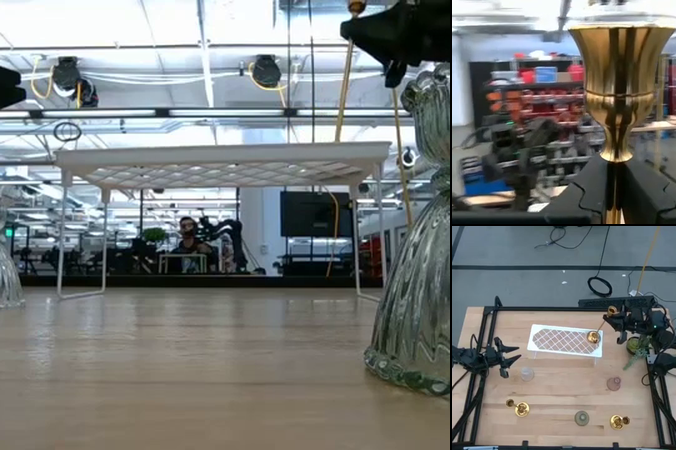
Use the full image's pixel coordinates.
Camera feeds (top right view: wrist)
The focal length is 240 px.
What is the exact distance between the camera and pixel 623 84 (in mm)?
76

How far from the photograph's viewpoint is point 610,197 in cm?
8.7

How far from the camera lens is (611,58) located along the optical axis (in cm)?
7.3

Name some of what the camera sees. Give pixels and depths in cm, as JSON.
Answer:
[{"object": "flared cup", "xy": [619, 73], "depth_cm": 7.4}]

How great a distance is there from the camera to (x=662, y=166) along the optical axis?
326.7cm

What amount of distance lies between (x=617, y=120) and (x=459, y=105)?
5.41m

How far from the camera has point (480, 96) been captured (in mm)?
4313

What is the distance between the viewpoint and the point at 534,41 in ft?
15.37

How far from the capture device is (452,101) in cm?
507.0

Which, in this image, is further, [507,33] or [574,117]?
[507,33]

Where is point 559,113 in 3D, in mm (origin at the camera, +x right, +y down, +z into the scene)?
(-34, 13, 2425)

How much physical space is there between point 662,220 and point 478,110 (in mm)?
4510

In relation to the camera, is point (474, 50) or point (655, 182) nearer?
point (655, 182)

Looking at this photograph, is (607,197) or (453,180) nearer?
(607,197)

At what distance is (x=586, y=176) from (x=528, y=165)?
0.47 meters

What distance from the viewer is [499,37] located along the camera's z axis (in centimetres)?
478.2

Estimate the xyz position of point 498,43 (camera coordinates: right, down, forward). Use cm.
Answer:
(-123.5, -129.0, 479.0)

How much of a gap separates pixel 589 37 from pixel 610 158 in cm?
4.5
